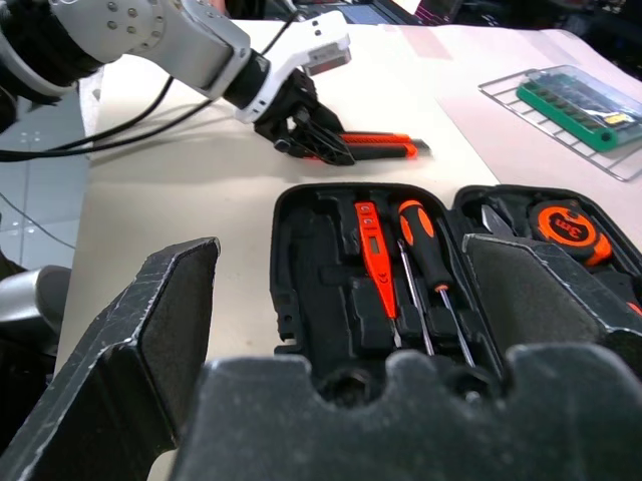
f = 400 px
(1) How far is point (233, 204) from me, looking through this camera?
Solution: 32.5 centimetres
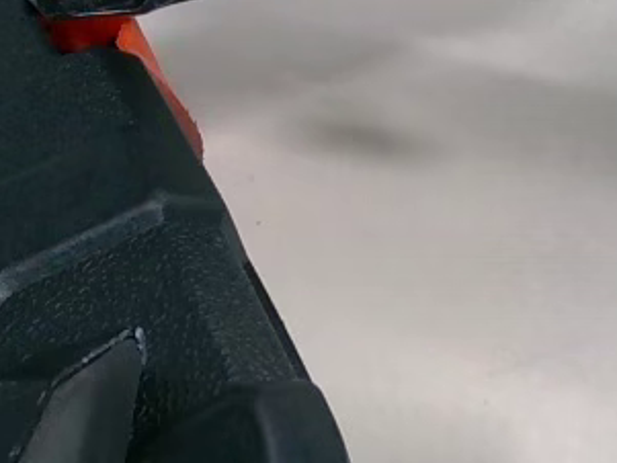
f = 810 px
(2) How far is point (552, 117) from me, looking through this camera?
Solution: 19.9 centimetres
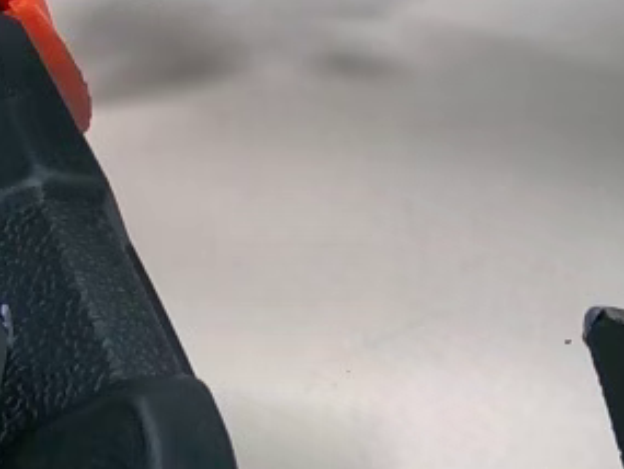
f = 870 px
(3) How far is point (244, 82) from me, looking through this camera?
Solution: 19.5 centimetres
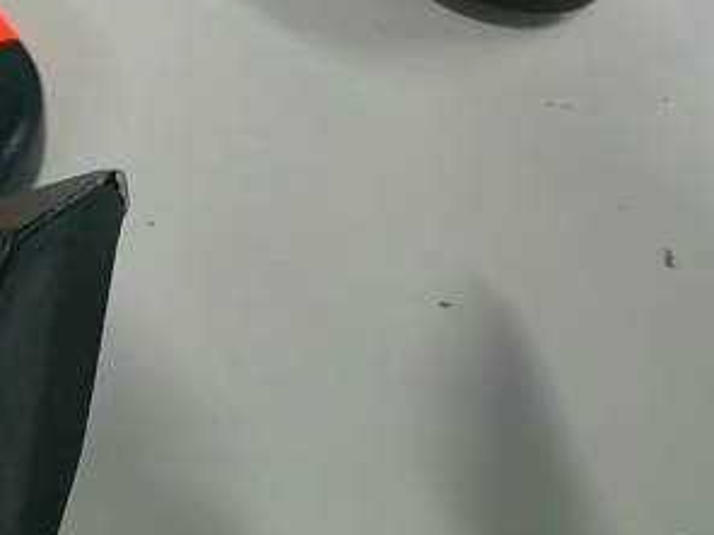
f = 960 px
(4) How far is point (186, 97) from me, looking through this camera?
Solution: 16.1 centimetres
